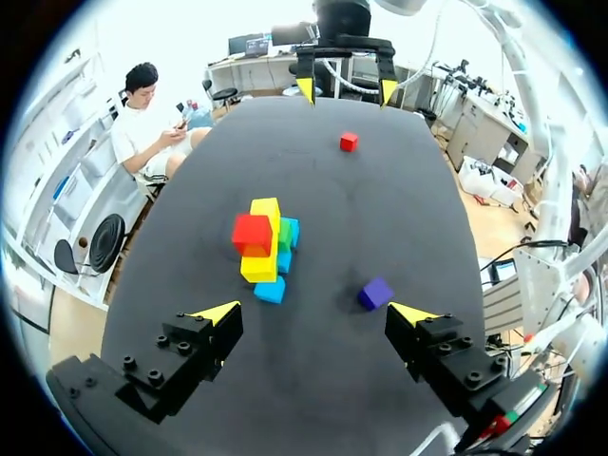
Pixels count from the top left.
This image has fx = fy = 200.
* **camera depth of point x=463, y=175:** 145.0 cm
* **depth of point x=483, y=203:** 140.1 cm
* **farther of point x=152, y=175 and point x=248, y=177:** point x=152, y=175
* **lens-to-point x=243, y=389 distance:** 18.7 cm
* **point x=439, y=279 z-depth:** 26.7 cm
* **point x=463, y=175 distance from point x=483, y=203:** 34.7 cm
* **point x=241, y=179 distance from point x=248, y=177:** 1.4 cm
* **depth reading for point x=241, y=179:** 37.7 cm
